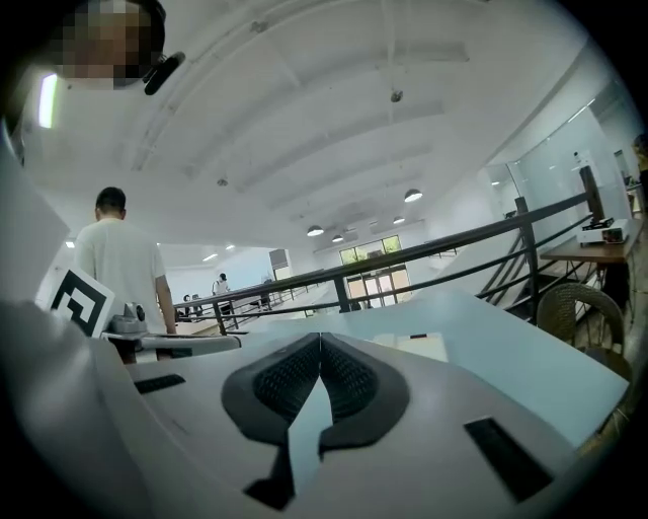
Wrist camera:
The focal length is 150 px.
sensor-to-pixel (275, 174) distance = 3.80 metres
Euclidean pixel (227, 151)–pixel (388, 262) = 3.65 metres
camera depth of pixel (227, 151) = 2.50 metres
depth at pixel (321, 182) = 4.70 metres
